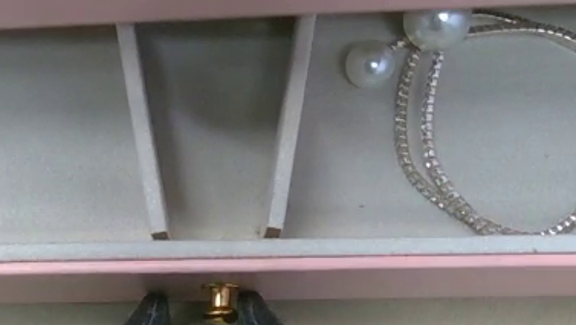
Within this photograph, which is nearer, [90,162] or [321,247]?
[321,247]

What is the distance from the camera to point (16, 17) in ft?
0.431

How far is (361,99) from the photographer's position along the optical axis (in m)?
0.167

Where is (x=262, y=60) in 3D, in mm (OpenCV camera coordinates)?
(-7, -25, 168)

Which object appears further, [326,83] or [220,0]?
[326,83]

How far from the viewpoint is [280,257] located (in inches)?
5.17

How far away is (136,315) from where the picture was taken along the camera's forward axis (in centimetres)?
12.3

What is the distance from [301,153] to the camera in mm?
162

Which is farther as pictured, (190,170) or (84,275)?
(190,170)

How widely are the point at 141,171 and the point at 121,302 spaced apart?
3.2 cm

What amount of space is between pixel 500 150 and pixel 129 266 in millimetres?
93

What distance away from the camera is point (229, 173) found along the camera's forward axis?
159 millimetres

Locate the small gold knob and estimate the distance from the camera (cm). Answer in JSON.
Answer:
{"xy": [216, 307], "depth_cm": 13.6}

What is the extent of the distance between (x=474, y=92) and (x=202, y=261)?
8.2cm

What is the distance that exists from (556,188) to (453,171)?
2.4 cm

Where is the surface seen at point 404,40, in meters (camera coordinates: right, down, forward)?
(0.028, -0.029, 0.171)

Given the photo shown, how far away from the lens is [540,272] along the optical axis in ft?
0.450

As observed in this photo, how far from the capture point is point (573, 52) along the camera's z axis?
0.176m
